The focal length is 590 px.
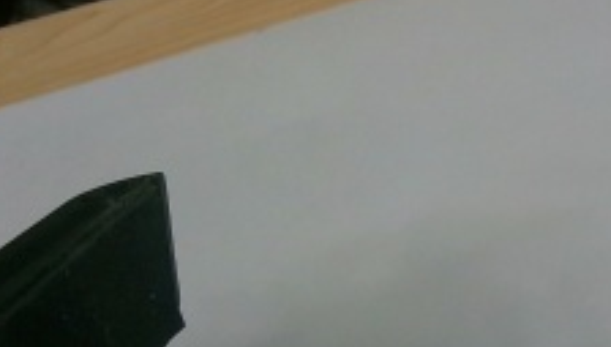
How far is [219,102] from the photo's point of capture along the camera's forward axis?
0.968 feet

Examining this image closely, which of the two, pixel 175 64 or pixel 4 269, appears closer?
pixel 4 269

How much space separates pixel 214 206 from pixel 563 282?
0.14 m

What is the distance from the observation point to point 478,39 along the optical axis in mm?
297

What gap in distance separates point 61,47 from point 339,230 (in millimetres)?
222

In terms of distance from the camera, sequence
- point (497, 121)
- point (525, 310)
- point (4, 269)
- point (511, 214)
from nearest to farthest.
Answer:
point (4, 269), point (525, 310), point (511, 214), point (497, 121)

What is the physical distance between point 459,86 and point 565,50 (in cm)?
6.1

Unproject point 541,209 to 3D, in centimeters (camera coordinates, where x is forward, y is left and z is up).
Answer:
(23.1, -9.7, -1.5)

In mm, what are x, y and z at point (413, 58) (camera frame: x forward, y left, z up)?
(295, -55, 58)

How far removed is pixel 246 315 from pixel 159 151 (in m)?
0.10

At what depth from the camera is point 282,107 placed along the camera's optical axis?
0.29 m

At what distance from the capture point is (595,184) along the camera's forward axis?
0.23 meters

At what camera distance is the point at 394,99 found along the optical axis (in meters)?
0.28

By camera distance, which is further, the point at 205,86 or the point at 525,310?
the point at 205,86

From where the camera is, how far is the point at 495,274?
0.22 metres

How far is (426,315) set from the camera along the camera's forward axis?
0.21 metres

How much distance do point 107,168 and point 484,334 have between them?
0.18 meters

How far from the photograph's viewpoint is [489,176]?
0.803 feet

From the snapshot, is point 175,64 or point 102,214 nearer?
point 102,214

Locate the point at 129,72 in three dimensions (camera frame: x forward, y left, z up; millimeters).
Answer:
(318, 86, 51)

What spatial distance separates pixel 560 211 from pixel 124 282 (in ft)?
0.64

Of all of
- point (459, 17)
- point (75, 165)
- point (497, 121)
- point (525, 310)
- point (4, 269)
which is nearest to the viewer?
point (4, 269)

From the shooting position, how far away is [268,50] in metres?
0.31
